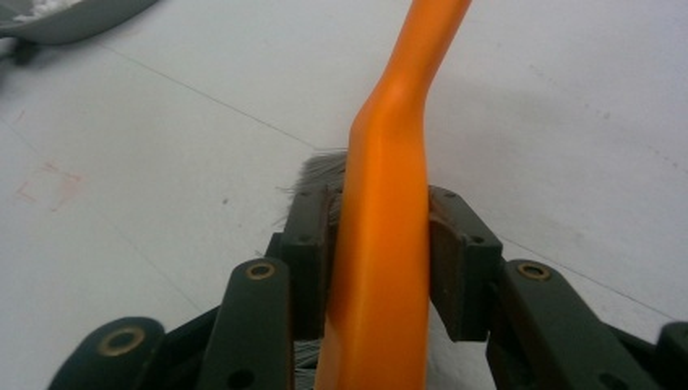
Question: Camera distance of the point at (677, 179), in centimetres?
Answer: 13.3 cm.

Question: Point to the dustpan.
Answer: (72, 21)

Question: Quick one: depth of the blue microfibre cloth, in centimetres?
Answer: No blue microfibre cloth visible.

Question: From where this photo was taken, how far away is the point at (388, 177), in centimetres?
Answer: 9.4 cm.

